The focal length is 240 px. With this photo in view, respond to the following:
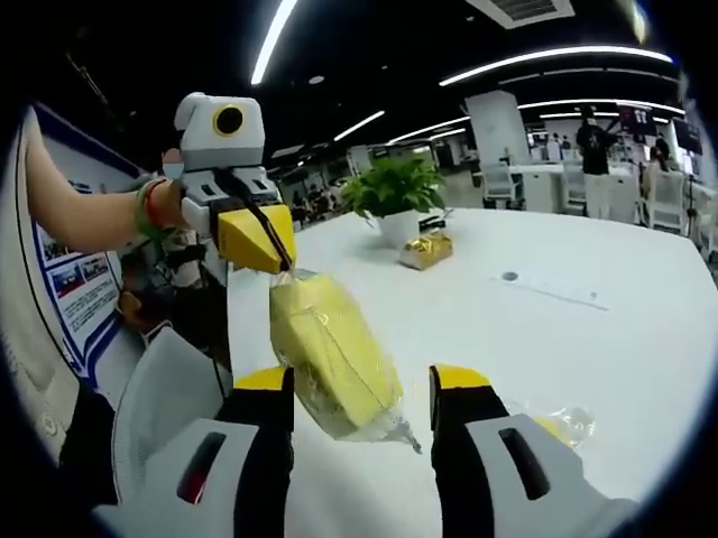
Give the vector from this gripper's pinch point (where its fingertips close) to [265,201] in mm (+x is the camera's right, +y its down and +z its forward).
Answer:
(-78, -100, 25)

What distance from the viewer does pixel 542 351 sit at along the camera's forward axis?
0.839ft

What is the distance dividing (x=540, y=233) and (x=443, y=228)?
0.41 metres

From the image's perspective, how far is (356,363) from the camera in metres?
0.10

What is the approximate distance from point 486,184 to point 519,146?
7.270 ft

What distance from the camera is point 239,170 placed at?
0.17 metres

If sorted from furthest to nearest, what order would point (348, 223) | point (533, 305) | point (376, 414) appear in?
1. point (348, 223)
2. point (533, 305)
3. point (376, 414)

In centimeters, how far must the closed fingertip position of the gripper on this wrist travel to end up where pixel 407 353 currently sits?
25.9

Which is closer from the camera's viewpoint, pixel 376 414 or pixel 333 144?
pixel 376 414

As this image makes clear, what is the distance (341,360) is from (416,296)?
436mm

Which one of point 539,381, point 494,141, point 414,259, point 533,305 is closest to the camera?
point 539,381

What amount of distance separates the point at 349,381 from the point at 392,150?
580.1 cm

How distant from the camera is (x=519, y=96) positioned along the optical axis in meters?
3.42

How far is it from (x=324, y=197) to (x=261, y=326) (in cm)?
539.7

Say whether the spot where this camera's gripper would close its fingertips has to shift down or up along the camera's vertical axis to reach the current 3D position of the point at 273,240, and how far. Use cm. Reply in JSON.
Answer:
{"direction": "up", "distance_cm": 6.8}

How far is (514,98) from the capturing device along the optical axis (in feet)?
11.12

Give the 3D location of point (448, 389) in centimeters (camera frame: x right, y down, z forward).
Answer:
(3.6, 5.2, 8.3)

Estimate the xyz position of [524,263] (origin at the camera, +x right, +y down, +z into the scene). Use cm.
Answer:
(40.8, -0.2, 49.0)

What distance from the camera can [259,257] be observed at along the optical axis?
11.4cm

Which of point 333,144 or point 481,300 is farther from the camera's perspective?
point 333,144

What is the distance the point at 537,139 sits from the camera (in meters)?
3.58

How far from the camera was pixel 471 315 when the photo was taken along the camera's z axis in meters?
0.40

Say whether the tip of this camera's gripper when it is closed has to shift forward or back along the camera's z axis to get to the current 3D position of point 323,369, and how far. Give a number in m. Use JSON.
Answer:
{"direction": "back", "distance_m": 0.030}

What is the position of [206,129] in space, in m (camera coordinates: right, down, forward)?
(-0.122, -0.108, 0.136)

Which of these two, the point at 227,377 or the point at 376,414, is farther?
the point at 227,377

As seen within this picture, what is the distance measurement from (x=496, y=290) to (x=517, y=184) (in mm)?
2957

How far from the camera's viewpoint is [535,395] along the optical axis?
202 millimetres
